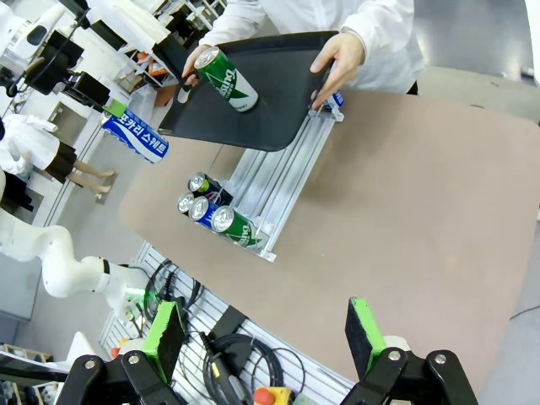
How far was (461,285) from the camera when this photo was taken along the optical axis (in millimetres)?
432

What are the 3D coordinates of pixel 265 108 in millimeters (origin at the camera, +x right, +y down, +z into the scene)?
(-9, -185, 536)

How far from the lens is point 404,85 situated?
2.424 ft

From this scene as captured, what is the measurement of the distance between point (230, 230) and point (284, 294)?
16.7cm

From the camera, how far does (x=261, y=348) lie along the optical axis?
713 millimetres

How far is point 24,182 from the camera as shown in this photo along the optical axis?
334.0 centimetres

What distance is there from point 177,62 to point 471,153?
7.951ft

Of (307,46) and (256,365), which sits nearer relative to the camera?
(307,46)

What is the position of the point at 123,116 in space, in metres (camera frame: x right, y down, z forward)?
(-0.234, -0.151, 0.436)

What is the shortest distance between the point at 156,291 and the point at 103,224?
7.977 feet

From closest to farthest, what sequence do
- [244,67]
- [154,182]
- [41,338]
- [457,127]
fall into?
[457,127]
[244,67]
[154,182]
[41,338]

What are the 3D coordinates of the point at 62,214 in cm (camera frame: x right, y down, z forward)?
(-309.8, 5.6, 384.8)

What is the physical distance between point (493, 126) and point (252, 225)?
538 millimetres

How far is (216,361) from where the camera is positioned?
28.09 inches

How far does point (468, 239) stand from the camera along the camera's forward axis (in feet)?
1.486

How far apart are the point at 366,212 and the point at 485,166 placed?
0.840ft

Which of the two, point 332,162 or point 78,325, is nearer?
point 332,162

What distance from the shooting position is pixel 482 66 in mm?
1452

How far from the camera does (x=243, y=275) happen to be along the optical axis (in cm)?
66.0

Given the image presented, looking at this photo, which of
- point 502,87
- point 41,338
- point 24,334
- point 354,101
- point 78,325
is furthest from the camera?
point 24,334

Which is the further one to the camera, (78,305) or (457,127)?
(78,305)

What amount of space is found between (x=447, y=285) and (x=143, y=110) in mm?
3590

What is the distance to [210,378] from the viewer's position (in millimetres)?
728
